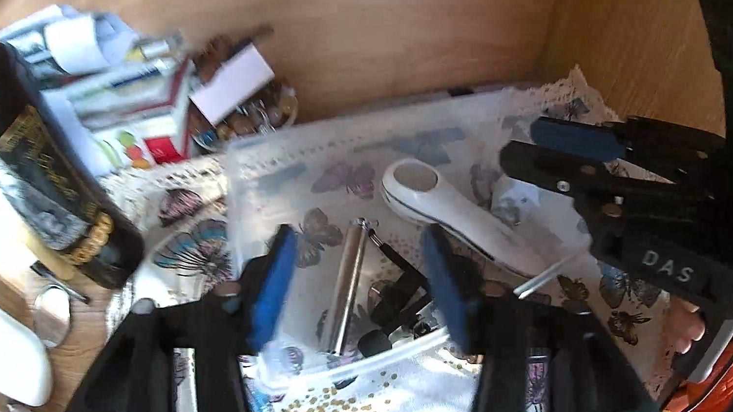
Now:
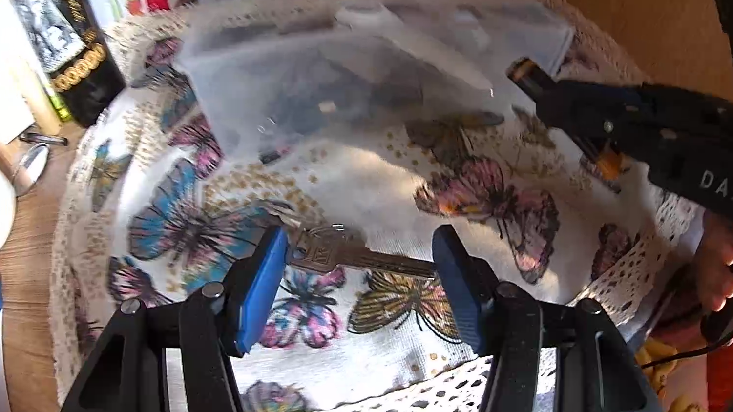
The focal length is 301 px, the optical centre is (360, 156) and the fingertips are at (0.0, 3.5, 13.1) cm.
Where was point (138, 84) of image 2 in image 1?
[163, 261]
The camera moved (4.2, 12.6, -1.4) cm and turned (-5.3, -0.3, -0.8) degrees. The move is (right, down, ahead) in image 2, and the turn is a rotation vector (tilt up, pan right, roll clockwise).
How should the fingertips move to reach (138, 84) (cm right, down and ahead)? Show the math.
Same point in image 1: (163, 261)
Lens distortion: too large to triangulate
Estimated depth ~ 20.7 cm
Right of the camera ~ -19.6 cm
Down from the camera ~ -6.3 cm
From the fingertips = (right, down, depth) - fingertips = (-19.6, -6.3, 20.7) - (0.0, 3.5, 13.1) = (-19.6, -9.8, 7.6) cm
If I closed now, would that point be between the fingertips? no
